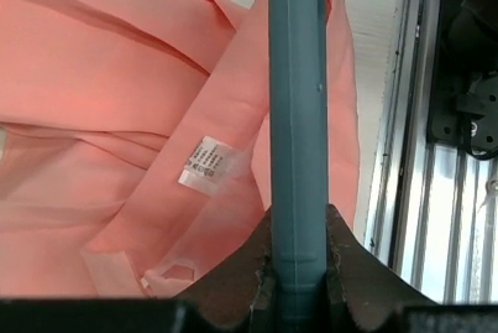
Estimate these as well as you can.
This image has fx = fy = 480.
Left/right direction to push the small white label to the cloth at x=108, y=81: left.
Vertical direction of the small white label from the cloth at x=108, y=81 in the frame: down
